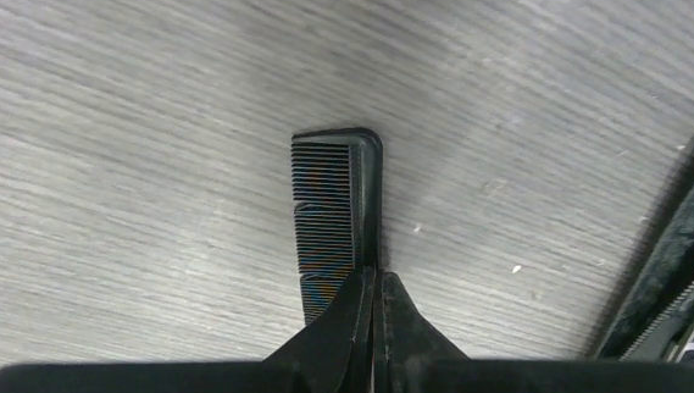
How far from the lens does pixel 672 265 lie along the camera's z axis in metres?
0.14

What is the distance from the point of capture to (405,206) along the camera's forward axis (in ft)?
0.45

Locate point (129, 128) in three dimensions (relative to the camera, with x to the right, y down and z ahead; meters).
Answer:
(-0.049, -0.015, 0.122)

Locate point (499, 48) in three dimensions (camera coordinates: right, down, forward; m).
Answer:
(0.031, -0.030, 0.108)

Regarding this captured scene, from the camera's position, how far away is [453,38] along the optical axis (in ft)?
0.35

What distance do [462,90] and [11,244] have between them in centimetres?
12.6

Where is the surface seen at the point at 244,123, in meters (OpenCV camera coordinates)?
(-0.023, -0.016, 0.121)

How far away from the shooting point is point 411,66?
11.1 centimetres

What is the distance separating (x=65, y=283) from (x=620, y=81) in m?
0.16

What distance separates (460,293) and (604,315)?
0.05m

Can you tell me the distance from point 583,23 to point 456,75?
0.088 ft

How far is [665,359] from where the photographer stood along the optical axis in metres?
0.17

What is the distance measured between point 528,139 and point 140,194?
96 millimetres

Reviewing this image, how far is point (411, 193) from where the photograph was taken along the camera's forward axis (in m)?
0.13

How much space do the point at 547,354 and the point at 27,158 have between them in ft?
0.55

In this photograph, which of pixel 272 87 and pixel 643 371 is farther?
pixel 272 87

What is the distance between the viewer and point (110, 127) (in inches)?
4.80

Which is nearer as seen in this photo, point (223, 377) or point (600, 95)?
point (223, 377)

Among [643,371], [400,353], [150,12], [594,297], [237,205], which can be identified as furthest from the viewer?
[594,297]

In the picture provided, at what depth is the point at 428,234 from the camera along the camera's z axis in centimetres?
14.3

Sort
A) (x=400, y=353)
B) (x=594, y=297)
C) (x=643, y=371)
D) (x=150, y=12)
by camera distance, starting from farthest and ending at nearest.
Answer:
(x=594, y=297)
(x=150, y=12)
(x=400, y=353)
(x=643, y=371)

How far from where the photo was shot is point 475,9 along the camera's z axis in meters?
0.10

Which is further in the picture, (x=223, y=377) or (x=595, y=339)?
(x=595, y=339)
